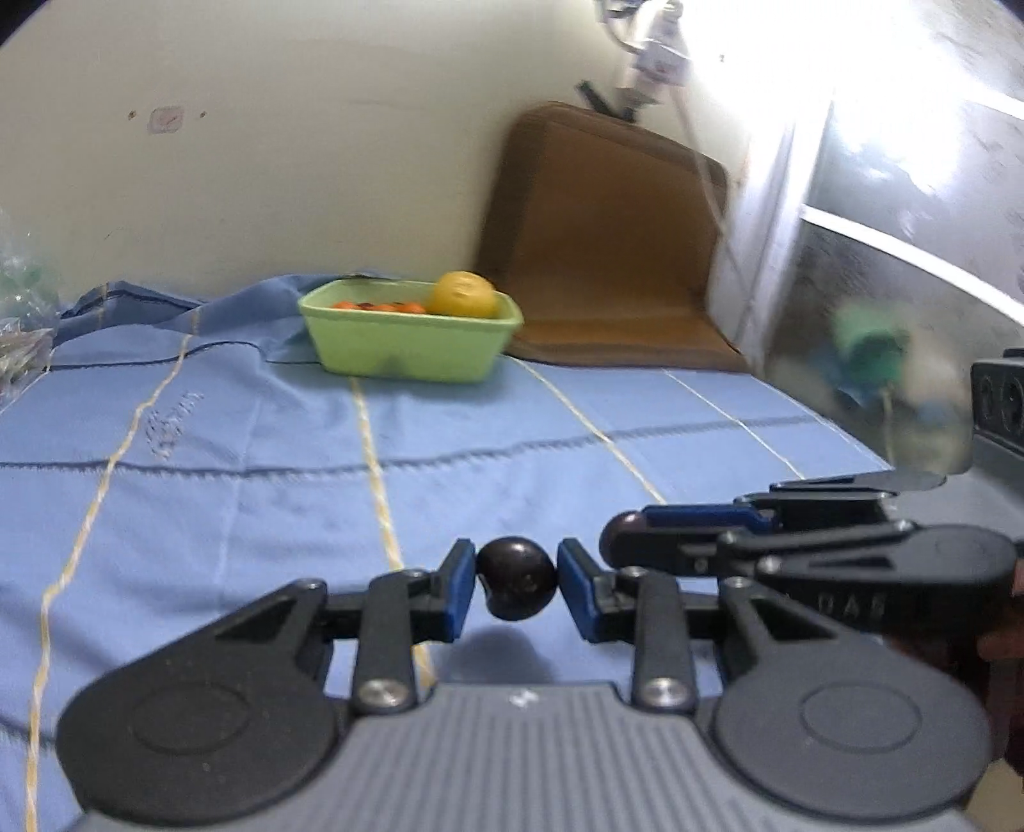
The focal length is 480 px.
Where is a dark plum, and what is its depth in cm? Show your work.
Location: (515, 584)
Edges: (505, 537), (530, 617)
Apparent span = √((530 − 505)² + (617 − 537)²) = 84 px
True span ≈ 2.6 cm
Depth = focal length × true span ÷ apparent span = 480 × 2.6 ÷ 84 = 14.9 cm
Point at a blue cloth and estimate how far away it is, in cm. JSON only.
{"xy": [256, 498], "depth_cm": 20.3}
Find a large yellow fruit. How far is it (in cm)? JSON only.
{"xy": [464, 296], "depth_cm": 40.7}
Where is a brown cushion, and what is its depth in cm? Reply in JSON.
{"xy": [609, 242], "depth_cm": 53.0}
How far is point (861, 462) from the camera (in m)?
0.38
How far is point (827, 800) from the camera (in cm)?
3.4
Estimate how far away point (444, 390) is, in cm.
34.5
